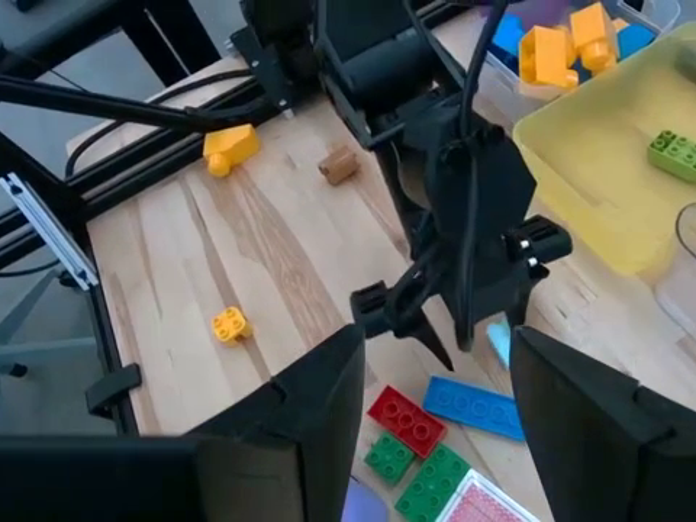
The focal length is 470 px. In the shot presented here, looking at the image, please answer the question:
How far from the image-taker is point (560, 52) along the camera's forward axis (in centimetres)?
47.2

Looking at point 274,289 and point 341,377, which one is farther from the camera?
point 274,289

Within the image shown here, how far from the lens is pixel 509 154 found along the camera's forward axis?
0.261 meters

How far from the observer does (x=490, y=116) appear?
1.869ft

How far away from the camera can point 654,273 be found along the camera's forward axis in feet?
1.383

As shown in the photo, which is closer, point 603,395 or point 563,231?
point 603,395

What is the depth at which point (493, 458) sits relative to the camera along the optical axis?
385mm

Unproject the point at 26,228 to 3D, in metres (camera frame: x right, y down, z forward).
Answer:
(-0.434, -0.044, 0.682)

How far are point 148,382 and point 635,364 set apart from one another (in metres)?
0.479

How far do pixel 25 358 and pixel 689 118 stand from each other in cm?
178.9

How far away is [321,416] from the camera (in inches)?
2.63

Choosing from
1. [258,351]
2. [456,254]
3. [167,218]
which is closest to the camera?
[456,254]

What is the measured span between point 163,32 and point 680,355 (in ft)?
3.452

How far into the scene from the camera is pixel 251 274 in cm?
54.8

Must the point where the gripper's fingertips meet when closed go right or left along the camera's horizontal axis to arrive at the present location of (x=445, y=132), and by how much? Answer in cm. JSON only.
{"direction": "right", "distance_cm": 3.1}

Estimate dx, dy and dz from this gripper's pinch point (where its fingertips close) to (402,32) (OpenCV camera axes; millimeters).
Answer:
(13, -163, 187)

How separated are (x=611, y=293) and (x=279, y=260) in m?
0.352

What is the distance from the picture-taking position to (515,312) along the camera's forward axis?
38.4 cm

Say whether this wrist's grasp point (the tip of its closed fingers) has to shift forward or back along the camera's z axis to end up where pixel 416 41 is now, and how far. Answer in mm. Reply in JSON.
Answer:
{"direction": "forward", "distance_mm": 185}

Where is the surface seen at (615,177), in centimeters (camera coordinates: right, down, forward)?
(28.9, -9.0, 48.1)

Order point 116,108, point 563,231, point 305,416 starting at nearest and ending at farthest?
point 305,416 → point 563,231 → point 116,108

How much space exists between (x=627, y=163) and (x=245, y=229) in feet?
1.458

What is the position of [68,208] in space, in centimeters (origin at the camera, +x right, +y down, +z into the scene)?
(-35.9, -6.8, 64.4)

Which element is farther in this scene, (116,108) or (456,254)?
(116,108)

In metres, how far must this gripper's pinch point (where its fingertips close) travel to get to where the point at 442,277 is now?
0.230

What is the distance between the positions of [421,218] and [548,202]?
0.217 m

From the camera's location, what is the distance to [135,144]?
688 mm
